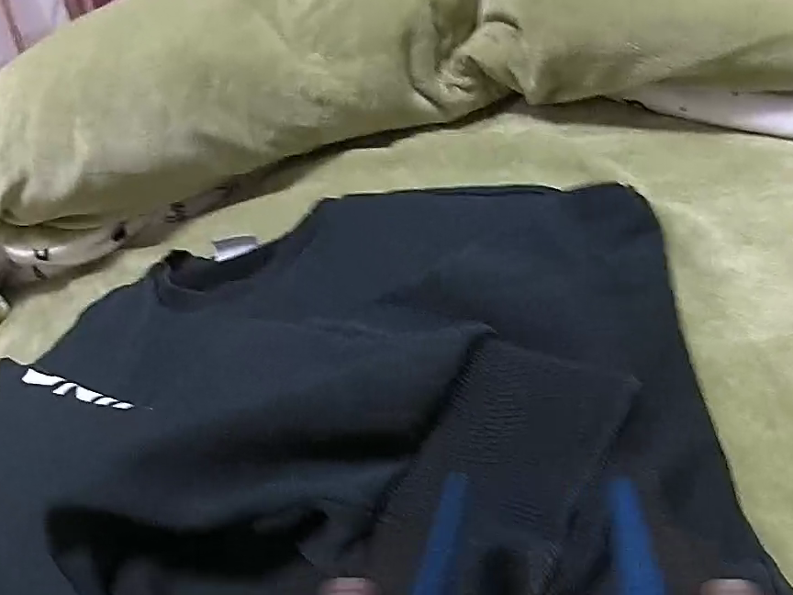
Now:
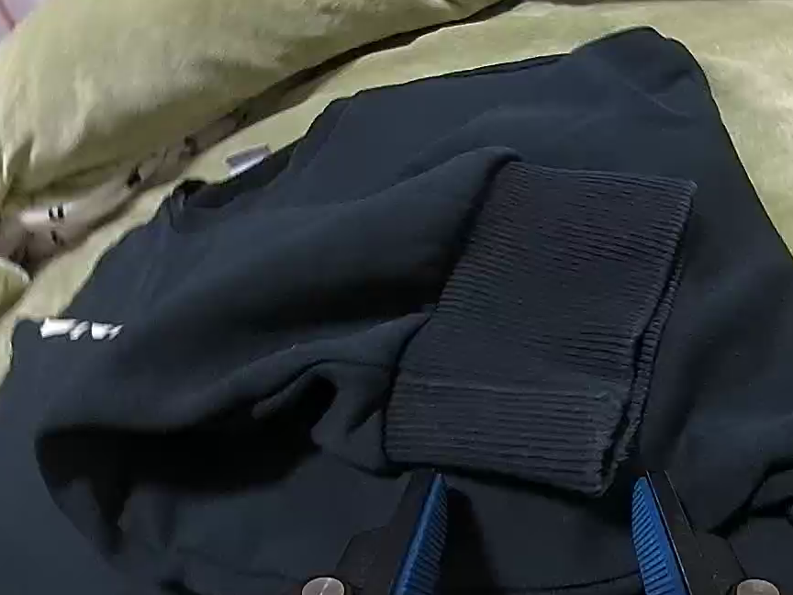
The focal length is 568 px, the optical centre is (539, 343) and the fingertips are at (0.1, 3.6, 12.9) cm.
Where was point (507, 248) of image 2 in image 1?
[476, 420]
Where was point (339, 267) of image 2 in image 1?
[336, 416]
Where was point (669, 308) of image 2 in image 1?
[603, 477]
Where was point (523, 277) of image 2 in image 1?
[488, 447]
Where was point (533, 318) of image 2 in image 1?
[495, 477]
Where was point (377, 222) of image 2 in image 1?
[370, 381]
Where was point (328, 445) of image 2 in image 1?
[318, 564]
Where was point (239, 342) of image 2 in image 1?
[243, 465]
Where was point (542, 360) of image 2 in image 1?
[497, 519]
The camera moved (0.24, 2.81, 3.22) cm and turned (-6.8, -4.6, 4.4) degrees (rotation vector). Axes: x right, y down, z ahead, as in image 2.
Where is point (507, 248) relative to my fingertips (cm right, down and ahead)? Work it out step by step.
In image 1: (476, 420)
Lens distortion: small
Without the rotation = (476, 420) rotated by (6.8, 4.6, -4.4) degrees = (526, 355)
Shift in y = 355 - 248 = 107 px
Pixels from centre = 355 - 343 = 12 px
Depth = (focal length * move down - pixels from centre * move ahead) / shift = (568 * 2.81 - 12 * 3.22) / 107 = (1596.08 - 38.64) / 107 = 1557.44 / 107 = 14.6 cm
Right of the camera = (x - centre x) * depth / focal length = (507 - 539) * 14.6 / 568 = -0.8 cm
Down from the camera = (y - centre y) * depth / focal length = (248 - 343) * 14.6 / 568 = -2.4 cm
Offset = (right, down, depth) - fingertips = (-0.8, -2.4, 14.6) - (0.1, 3.6, 12.9) = (-0.9, -6.0, 1.7) cm
Would closing now pinch that exact spot? no
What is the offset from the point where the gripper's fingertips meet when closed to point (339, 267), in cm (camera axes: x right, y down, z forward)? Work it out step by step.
In image 1: (336, 416)
Lens distortion: too large to triangulate
Estimated depth: about 14.6 cm
Right of the camera: about -5.4 cm
Down from the camera: about -2.0 cm
Offset = (right, down, depth) - fingertips = (-5.4, -2.0, 14.6) - (0.1, 3.6, 12.9) = (-5.5, -5.6, 1.7) cm
Would closing now pinch that exact spot? no
